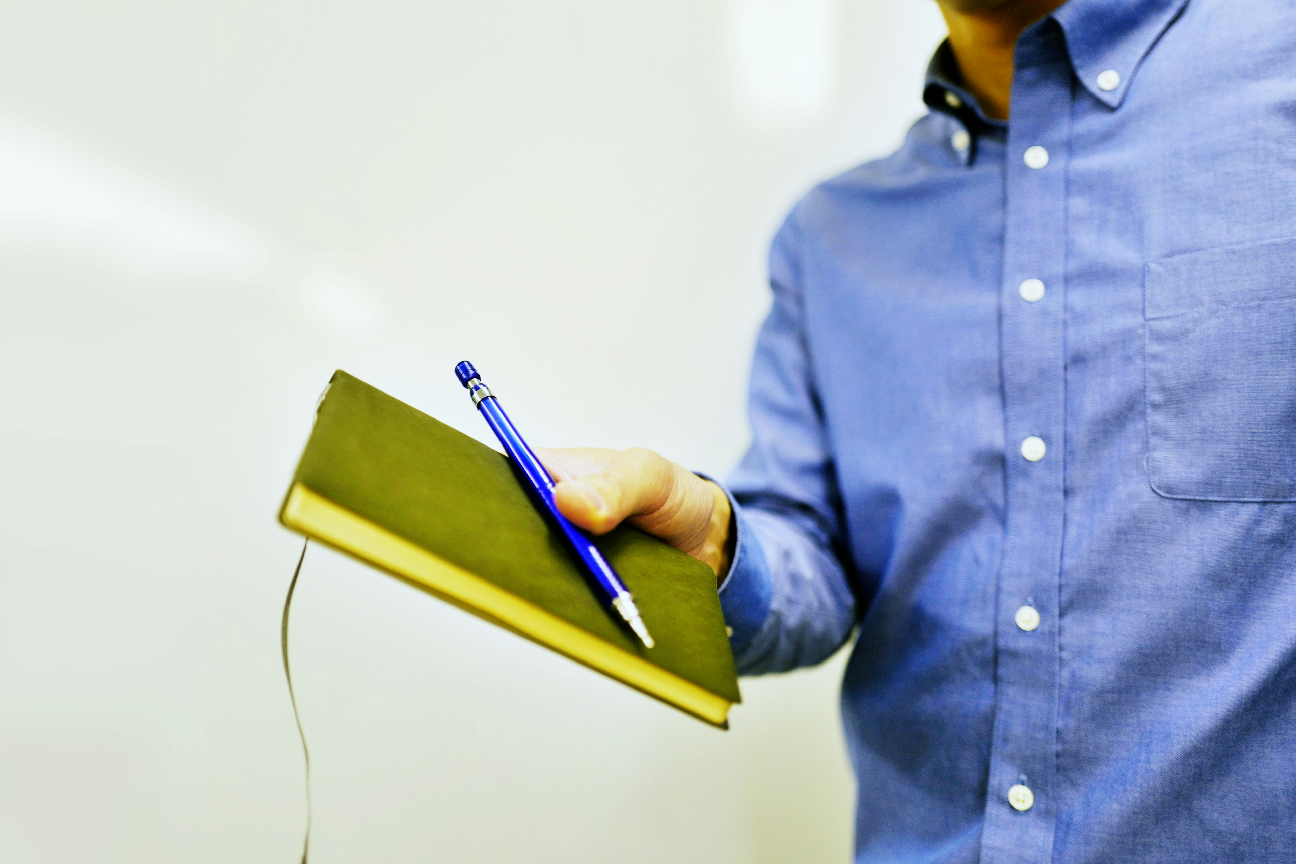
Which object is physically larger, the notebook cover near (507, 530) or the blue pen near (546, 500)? The notebook cover.
